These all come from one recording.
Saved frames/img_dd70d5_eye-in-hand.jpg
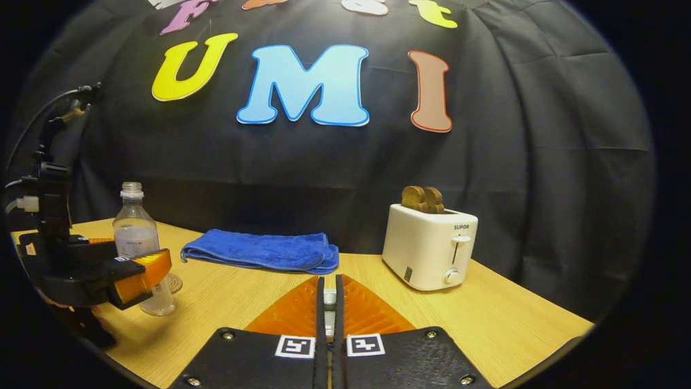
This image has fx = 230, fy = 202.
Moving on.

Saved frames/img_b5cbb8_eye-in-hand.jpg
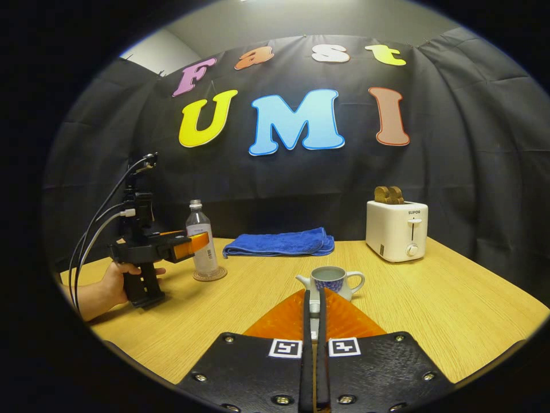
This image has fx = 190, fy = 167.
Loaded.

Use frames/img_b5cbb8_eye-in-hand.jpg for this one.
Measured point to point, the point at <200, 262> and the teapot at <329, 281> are 29.8 cm apart.
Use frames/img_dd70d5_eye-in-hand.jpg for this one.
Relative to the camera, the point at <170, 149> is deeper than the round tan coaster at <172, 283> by 22.5 cm.
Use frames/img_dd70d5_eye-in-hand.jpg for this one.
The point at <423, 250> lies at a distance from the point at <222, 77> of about 71.7 cm.
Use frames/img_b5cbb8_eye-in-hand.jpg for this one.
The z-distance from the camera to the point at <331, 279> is 27.0 cm.
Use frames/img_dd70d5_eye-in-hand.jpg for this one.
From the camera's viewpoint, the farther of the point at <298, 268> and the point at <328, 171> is the point at <328, 171>.
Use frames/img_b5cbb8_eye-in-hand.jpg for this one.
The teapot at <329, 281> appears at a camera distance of 24.2 cm.
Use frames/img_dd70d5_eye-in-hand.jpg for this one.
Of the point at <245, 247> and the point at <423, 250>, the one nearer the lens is the point at <423, 250>.
